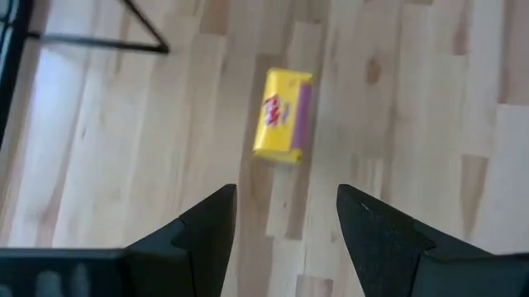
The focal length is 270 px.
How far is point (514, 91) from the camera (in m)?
0.333
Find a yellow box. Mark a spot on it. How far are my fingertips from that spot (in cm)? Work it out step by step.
Where the fingertips would meet: at (291, 197), depth: about 11.0 cm
Yellow box: at (283, 115), depth: about 21.1 cm
Forward = object depth - fingertip depth = 21.1 - 11.0 = 10.1 cm
Right of the fingertips: about 0.4 cm
Down from the fingertips: about -4.7 cm
Distance = sqrt(forward^2 + right^2 + down^2) = sqrt(10.1^2 + 0.4^2 + (-4.7)^2) = 11.1 cm
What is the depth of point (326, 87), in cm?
34.3
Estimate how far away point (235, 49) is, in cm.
35.2
